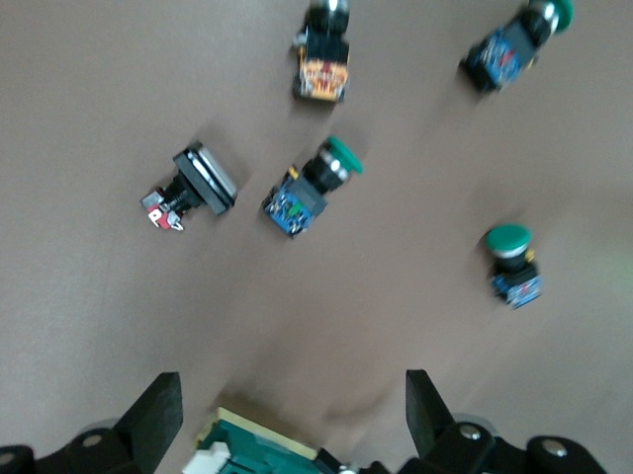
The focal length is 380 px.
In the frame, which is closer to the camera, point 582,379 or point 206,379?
point 206,379

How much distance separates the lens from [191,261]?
0.308 metres

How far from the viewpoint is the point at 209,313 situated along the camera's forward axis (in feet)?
1.068

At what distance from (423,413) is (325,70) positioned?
22.5 centimetres

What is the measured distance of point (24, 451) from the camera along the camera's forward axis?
9.8 centimetres

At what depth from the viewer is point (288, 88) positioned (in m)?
0.287

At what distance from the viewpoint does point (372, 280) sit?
13.92 inches

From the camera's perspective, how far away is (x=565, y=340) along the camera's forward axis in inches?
17.26

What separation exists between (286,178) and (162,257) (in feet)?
0.382

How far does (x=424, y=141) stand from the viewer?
32.5 centimetres

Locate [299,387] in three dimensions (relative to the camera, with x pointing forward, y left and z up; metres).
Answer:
(0.370, 0.019, -0.145)

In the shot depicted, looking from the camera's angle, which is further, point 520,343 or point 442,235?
point 520,343

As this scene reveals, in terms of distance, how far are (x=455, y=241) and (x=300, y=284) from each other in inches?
6.01

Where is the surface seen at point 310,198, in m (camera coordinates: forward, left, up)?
(0.285, 0.007, 0.029)

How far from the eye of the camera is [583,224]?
393mm

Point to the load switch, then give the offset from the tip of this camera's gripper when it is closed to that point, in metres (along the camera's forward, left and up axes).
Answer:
(252, 449), offset (0.171, 0.047, -0.127)

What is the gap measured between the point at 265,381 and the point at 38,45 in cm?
31.2

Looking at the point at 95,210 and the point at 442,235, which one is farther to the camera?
the point at 442,235
